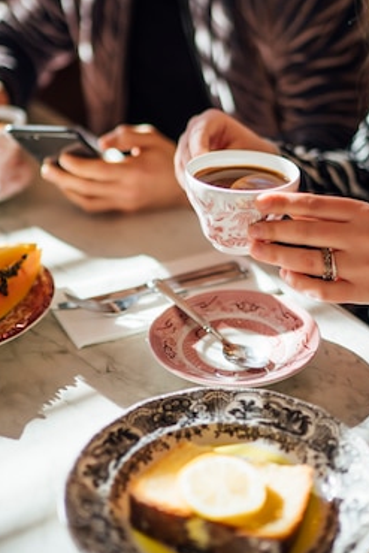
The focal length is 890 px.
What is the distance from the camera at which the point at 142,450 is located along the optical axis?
35.5 inches

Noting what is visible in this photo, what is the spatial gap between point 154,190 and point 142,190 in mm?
22

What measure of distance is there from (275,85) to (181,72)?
0.30 metres

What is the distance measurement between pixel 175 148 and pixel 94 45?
2.54 ft

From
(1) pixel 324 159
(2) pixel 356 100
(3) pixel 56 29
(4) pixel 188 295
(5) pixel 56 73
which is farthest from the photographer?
(5) pixel 56 73

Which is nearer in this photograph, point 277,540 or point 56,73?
point 277,540

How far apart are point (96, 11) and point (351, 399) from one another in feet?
4.73

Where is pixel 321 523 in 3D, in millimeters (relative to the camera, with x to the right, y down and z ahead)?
(129, 233, 842)

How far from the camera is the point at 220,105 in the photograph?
2.12 meters

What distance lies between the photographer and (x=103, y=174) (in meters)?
1.51

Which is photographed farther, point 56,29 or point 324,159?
point 56,29

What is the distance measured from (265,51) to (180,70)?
311 mm

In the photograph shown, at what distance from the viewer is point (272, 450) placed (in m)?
0.93

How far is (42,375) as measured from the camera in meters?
1.13

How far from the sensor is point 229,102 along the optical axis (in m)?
2.07

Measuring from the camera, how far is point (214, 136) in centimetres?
139

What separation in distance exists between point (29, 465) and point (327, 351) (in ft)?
1.35

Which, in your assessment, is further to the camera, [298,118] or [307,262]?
[298,118]

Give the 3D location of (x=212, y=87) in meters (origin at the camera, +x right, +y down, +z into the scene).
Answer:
(0.07, -0.45, 2.12)

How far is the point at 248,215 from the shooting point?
1046mm

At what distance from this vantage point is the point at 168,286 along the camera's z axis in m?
1.25

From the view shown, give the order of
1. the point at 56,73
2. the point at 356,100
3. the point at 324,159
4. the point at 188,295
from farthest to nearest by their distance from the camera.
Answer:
the point at 56,73 → the point at 356,100 → the point at 324,159 → the point at 188,295

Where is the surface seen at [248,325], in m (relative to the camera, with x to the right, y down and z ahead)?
(0.09, 0.07, 1.21)
